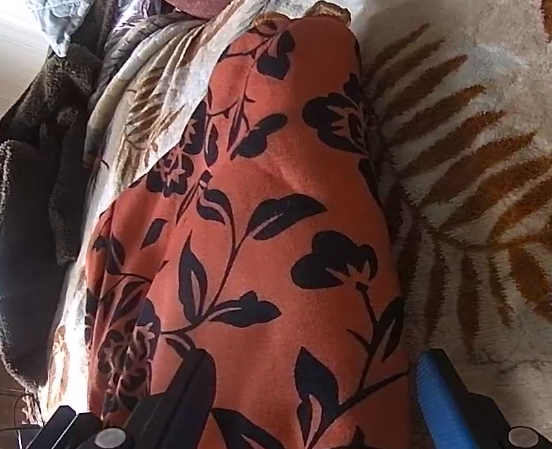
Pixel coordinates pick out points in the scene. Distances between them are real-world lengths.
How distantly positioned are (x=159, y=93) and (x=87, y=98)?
20.6cm

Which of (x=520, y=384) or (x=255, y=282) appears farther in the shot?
(x=255, y=282)

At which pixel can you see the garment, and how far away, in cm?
[278,255], 15.1 cm

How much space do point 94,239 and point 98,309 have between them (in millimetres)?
54

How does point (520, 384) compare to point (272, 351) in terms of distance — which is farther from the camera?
point (272, 351)

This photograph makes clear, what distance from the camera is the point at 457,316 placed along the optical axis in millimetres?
139

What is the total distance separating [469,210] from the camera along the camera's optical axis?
14.6cm

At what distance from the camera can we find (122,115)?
52.6 cm

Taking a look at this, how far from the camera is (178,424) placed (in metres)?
0.09

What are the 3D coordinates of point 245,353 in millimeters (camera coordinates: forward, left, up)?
(152, 12, -48)

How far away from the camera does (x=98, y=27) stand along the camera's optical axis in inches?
23.58

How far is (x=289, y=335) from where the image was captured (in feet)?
0.46

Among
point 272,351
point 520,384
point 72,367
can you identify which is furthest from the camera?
point 72,367

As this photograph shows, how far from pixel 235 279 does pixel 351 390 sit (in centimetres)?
6.5

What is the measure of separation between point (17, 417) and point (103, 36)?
95.1 centimetres

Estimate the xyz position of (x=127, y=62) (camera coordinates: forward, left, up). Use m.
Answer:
(0.521, 0.208, 0.223)

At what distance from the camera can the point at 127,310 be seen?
23.7cm

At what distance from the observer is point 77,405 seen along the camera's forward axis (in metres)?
0.43
